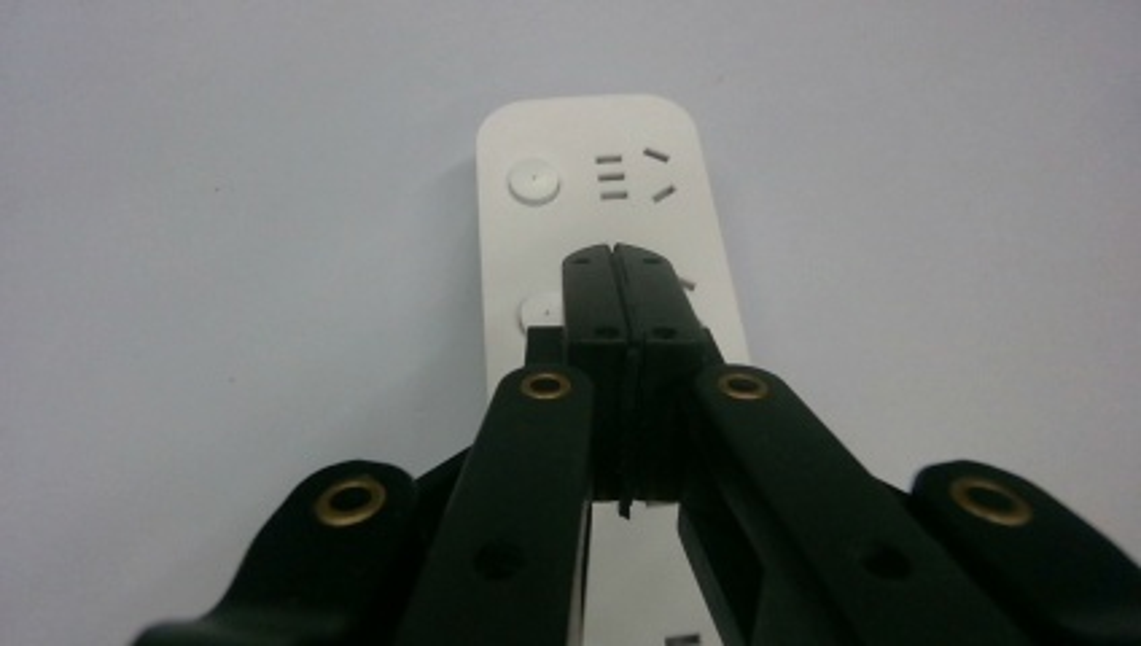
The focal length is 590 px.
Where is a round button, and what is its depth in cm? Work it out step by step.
Location: (534, 178)
Edges: (509, 183), (558, 183)
Size in the image = 558 - 509 = 49 px
True size ~ 1.4 cm
Depth = focal length * true size / size in the image = 590 * 1.4 / 49 = 16.9 cm
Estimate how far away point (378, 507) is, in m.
0.06
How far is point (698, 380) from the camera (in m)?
0.08
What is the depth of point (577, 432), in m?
0.07
